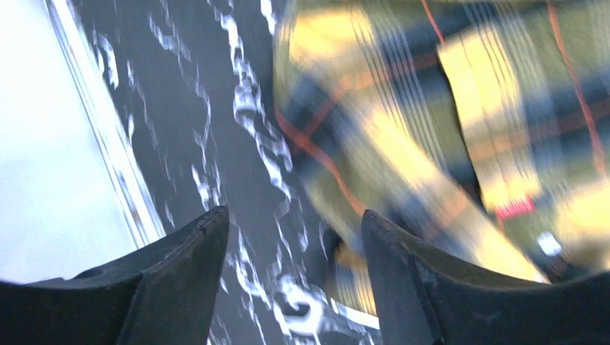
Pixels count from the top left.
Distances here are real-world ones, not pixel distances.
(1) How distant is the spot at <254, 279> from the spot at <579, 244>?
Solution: 270 mm
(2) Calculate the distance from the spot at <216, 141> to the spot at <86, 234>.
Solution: 164 mm
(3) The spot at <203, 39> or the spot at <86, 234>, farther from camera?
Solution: the spot at <86, 234>
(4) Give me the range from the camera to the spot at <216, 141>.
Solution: 277 mm
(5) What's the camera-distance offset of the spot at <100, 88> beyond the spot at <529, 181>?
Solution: 57 mm
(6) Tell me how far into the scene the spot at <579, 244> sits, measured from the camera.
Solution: 246 mm
